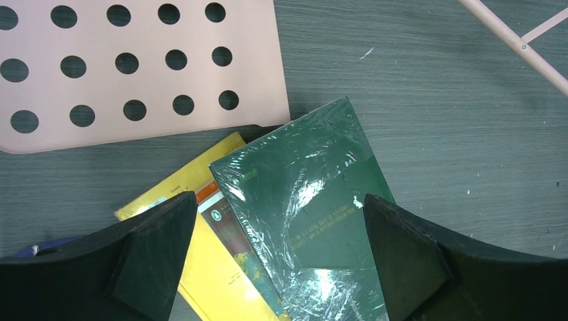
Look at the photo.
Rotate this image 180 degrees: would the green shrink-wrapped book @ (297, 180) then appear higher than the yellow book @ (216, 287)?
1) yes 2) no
2
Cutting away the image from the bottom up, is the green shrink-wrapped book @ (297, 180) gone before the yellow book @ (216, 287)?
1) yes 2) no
2
